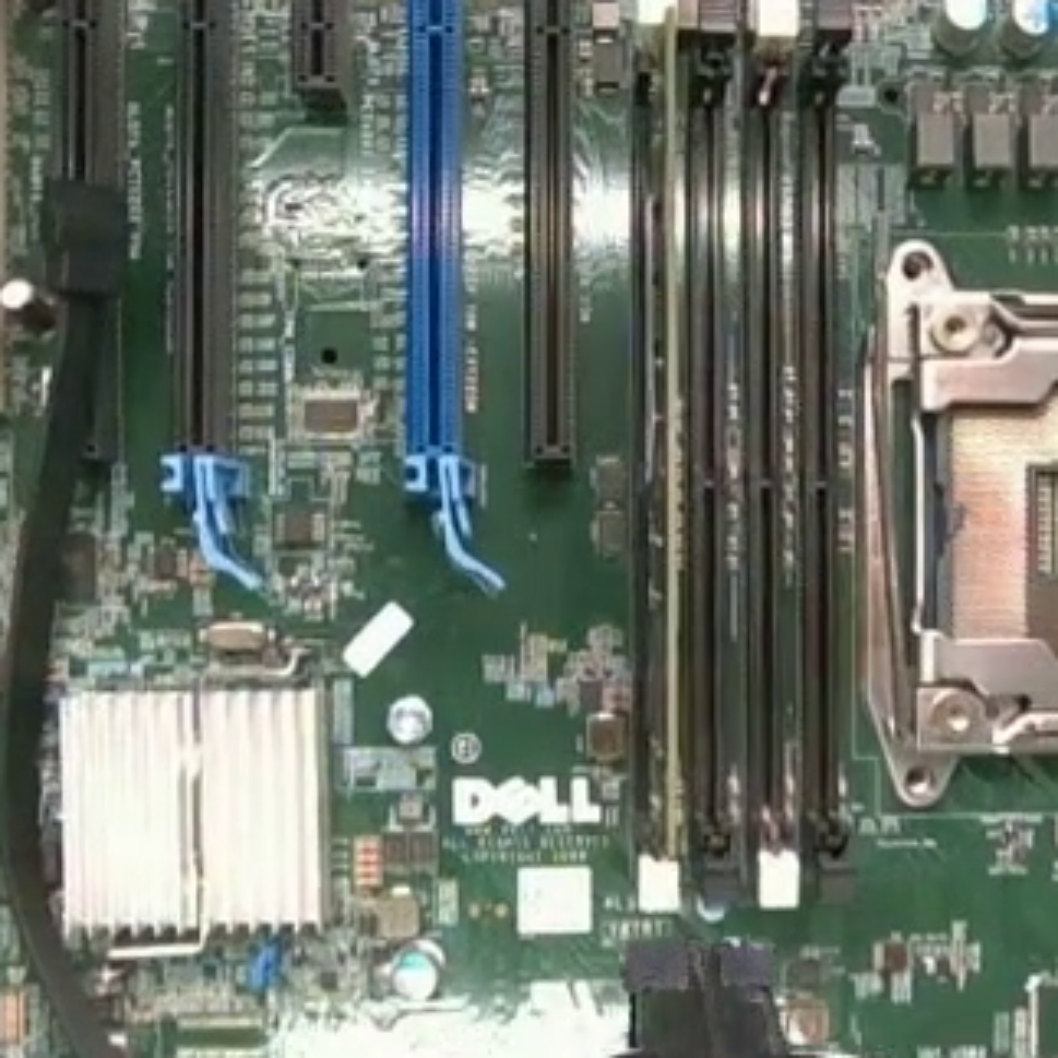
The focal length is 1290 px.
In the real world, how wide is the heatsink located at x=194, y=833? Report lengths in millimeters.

45 mm

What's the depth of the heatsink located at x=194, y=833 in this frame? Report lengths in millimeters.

225 mm

